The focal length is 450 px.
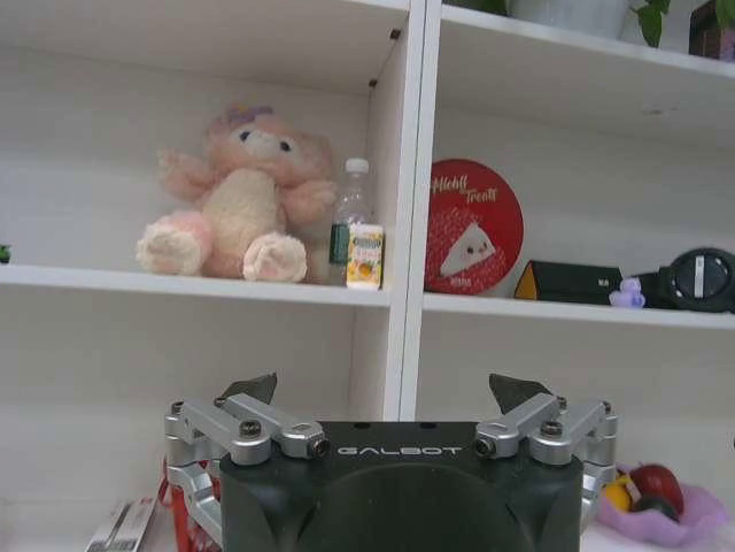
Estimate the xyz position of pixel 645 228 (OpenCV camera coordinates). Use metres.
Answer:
(0.544, -0.098, 0.856)

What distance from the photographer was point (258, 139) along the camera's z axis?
0.612 m

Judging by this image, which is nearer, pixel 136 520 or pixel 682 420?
pixel 136 520

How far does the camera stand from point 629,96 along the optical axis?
2.235 feet

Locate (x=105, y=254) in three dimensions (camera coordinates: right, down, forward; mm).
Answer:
(-389, -38, 679)

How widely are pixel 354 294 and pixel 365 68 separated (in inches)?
14.30

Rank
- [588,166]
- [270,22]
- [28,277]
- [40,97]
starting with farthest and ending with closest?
[588,166] → [40,97] → [270,22] → [28,277]

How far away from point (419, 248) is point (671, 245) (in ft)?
2.084

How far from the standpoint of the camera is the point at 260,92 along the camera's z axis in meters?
0.723

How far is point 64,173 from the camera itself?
67.0cm

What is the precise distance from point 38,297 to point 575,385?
0.904 meters

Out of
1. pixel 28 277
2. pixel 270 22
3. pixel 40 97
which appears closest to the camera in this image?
pixel 28 277

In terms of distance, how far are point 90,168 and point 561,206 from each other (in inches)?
31.11

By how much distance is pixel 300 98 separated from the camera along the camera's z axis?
2.410ft

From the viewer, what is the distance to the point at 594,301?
716 mm

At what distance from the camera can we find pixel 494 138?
798 mm

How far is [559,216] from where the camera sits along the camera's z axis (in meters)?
0.822

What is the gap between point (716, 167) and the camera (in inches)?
34.91

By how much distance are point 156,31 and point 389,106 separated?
0.325 meters

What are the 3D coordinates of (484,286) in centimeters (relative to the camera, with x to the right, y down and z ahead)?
(19.2, 1.2, 71.0)

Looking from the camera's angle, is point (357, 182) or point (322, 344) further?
point (322, 344)

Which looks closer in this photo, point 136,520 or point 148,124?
point 136,520

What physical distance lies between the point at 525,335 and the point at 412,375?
37.1cm
